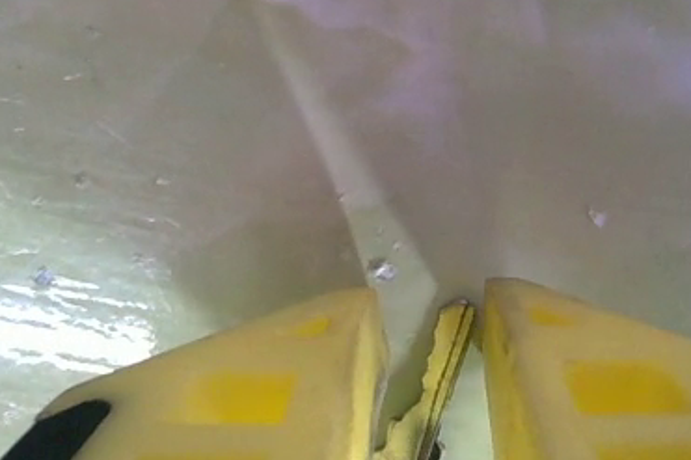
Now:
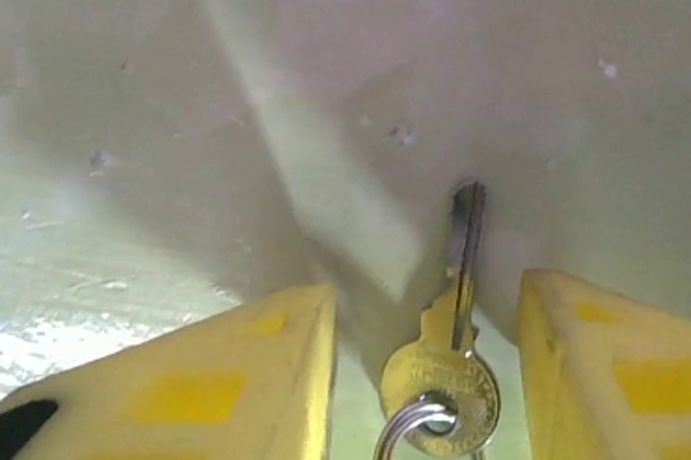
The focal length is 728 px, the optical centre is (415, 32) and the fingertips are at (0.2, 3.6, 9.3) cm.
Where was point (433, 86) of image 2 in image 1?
[420, 223]
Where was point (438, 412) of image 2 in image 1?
out of view
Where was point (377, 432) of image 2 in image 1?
out of view
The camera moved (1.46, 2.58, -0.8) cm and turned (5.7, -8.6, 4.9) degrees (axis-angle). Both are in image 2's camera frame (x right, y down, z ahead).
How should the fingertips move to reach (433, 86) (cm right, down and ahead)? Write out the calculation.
Match in image 1: (420, 223)
Lens distortion: small
With the camera's turn undone = (420, 223) rotated by (-5.7, 8.6, -4.9) degrees = (553, 300)
Disparity in y = 300 - 86 = 214 px
Pixels from centre = 300 - 32 = 268 px
Depth = (focal length × move down - pixels from centre × move ahead) / disparity = (728 × 2.58 - 268 × (-0.8)) / 214 = (1878.24 - (-214.4)) / 214 = 2092.64 / 214 = 9.8 cm
Right of the camera = (x - centre x) × depth / focal length = (433 - 415) × 9.8 / 728 = 0.2 cm
Down from the camera = (y - centre y) × depth / focal length = (86 - 32) × 9.8 / 728 = 0.7 cm
From the fingertips = (right, down, depth) - fingertips = (0.2, 0.7, 9.8) - (0.2, 3.6, 9.3) = (0.0, -2.9, 0.5) cm
Is that point where the fingertips would close? no
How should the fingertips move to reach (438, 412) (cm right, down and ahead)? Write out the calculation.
Match in image 1: out of view, so can't triangulate
Depth by eye ≈ 9.1 cm
Right of the camera = (x - centre x) × depth / focal length = (438 - 415) × 9.1 / 728 = 0.3 cm
Down from the camera = (y - centre y) × depth / focal length = (412 - 32) × 9.1 / 728 = 4.8 cm
From the fingertips = (right, down, depth) - fingertips = (0.3, 4.8, 9.1) - (0.2, 3.6, 9.3) = (0.1, 1.2, -0.2) cm
Is that point where the fingertips would close? maybe
